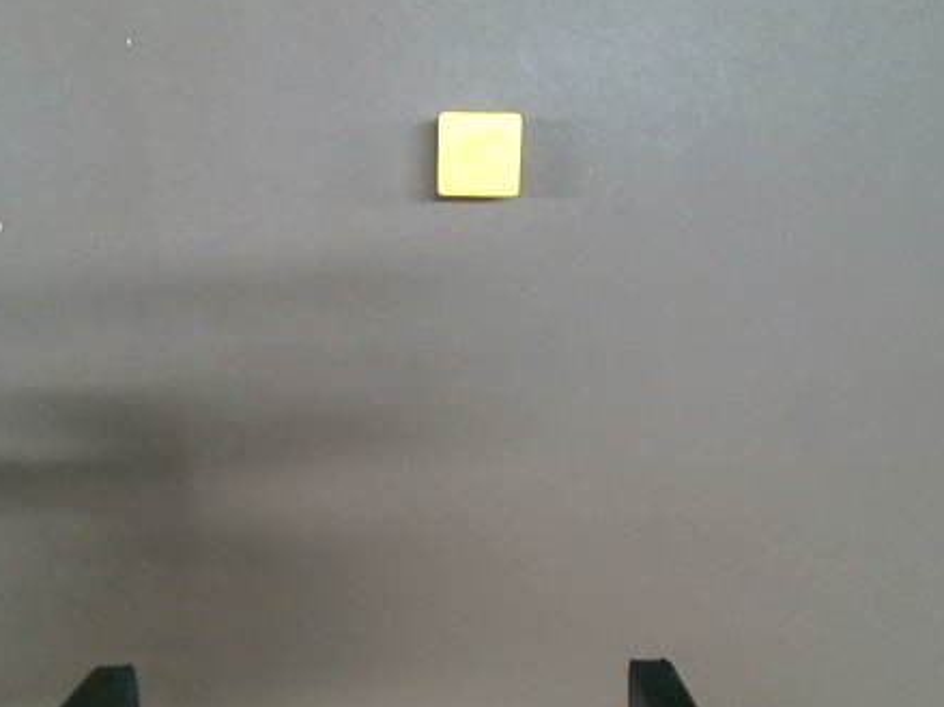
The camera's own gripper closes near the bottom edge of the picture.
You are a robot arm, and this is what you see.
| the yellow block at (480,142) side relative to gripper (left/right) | Right |
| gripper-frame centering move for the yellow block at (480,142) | 3.9 cm to the right, then 16.0 cm up |
